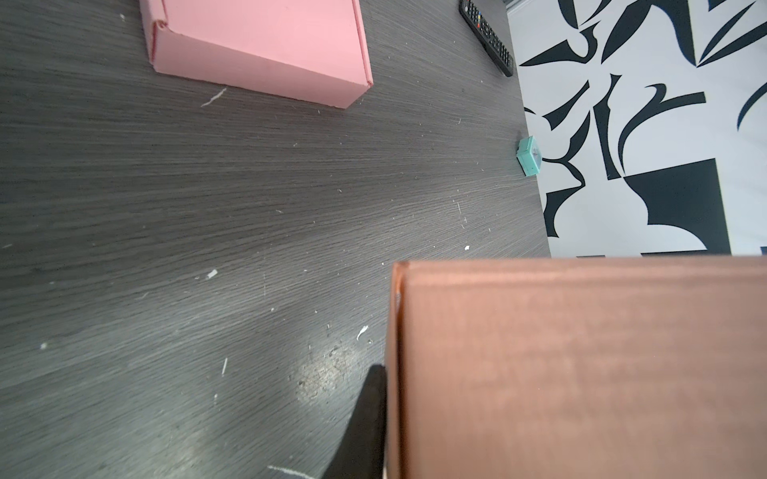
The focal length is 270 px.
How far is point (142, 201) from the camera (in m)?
0.158
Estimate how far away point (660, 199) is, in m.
0.567
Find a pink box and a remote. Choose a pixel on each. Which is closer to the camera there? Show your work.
Pink box: at (286, 48), depth ~ 18.9 cm
Remote: at (496, 50), depth ~ 53.1 cm
Depths: 18.9 < 53.1
Answer: pink box
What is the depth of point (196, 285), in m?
0.172
